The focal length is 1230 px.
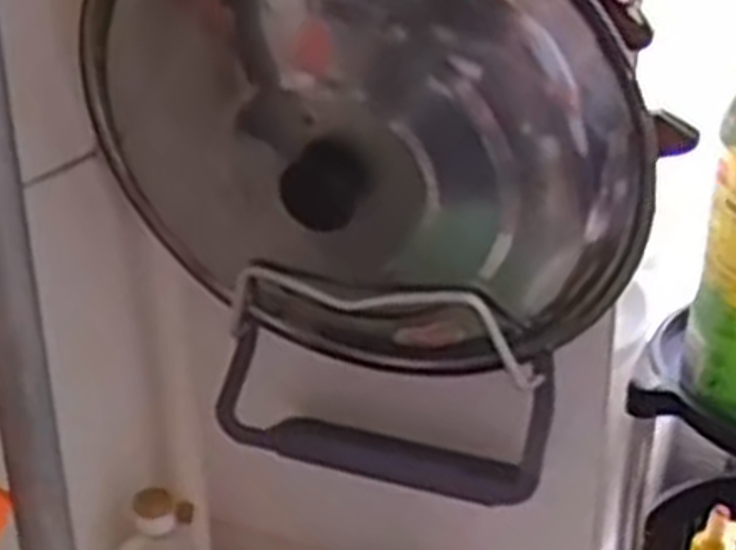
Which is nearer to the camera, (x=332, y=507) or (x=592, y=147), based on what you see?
(x=592, y=147)

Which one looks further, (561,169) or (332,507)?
(332,507)

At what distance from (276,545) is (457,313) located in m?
0.334

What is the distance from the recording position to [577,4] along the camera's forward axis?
596mm

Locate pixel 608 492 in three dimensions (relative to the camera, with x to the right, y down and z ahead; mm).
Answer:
(161, 147, 835)

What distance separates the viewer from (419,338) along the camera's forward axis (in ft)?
2.490

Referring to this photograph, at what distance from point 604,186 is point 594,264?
7.4 cm

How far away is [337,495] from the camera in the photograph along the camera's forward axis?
0.900 metres

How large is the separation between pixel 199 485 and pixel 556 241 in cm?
35.0

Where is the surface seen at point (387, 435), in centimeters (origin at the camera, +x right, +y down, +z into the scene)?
(1.4, 11.5, 88.0)

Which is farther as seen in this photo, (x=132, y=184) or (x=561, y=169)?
(x=132, y=184)

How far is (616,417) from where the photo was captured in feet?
2.661

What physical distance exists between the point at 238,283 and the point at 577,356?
219 millimetres

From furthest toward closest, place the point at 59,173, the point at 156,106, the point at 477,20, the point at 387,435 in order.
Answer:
the point at 387,435 → the point at 59,173 → the point at 156,106 → the point at 477,20

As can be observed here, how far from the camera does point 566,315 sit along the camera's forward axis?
79.5cm

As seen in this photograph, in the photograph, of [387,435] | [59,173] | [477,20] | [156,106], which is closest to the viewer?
[477,20]

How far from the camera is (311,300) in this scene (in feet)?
2.550

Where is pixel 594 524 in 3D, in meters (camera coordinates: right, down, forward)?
(0.153, 0.169, 0.838)

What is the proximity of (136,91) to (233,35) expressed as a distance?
6.5cm

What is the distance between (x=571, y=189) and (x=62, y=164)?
0.327 m

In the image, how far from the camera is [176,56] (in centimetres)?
71.1

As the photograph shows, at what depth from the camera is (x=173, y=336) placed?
0.859m

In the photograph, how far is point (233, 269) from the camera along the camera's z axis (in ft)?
2.574
